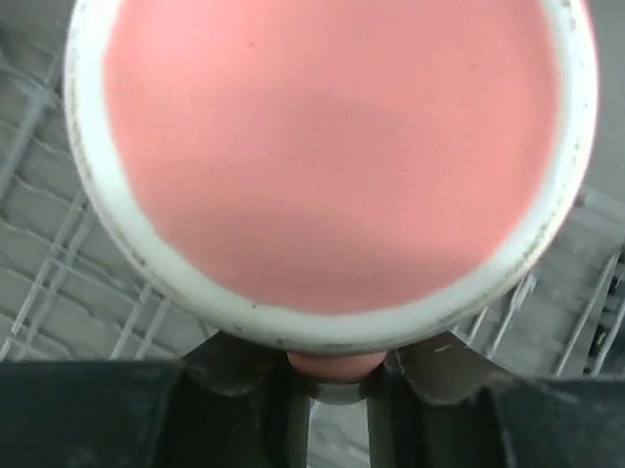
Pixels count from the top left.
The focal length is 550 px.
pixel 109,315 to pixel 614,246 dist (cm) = 32.8
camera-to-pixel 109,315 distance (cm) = 36.9
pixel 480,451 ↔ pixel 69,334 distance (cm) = 38.4
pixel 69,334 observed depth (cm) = 37.2
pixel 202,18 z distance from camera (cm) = 7.2
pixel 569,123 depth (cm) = 7.0
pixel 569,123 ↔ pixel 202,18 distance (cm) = 5.1
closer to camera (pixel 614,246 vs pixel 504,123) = pixel 504,123
